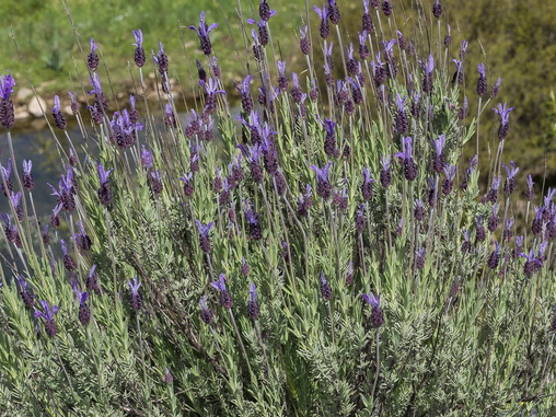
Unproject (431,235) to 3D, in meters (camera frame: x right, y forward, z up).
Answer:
(0.50, 2.86, -0.09)

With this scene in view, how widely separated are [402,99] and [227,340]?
1000 mm

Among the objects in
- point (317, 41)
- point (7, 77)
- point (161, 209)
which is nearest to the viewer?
point (7, 77)

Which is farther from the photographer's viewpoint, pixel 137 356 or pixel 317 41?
pixel 317 41

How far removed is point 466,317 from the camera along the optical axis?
2918mm

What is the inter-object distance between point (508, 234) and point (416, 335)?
93cm

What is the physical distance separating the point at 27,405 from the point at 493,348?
157cm

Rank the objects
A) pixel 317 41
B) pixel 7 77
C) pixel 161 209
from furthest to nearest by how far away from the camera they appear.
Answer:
pixel 317 41, pixel 161 209, pixel 7 77

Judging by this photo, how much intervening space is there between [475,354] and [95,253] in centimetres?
135

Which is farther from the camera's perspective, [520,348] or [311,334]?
[520,348]

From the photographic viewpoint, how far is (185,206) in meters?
2.98

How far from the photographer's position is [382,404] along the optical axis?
9.86 ft

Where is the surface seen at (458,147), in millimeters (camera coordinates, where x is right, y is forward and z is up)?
(656, 3228, 223)

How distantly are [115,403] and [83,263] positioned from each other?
1.75ft

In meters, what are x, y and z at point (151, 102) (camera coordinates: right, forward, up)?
(-1.38, 9.64, 1.16)

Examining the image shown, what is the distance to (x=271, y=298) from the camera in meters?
2.75

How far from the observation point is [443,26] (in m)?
7.95

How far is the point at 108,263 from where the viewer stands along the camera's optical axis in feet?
10.3

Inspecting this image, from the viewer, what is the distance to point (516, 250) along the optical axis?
309 centimetres

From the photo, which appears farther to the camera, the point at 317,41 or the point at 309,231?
the point at 317,41

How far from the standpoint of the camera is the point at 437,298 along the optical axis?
9.93 ft

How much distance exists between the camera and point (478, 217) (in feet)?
10.2

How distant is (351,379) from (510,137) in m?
5.54
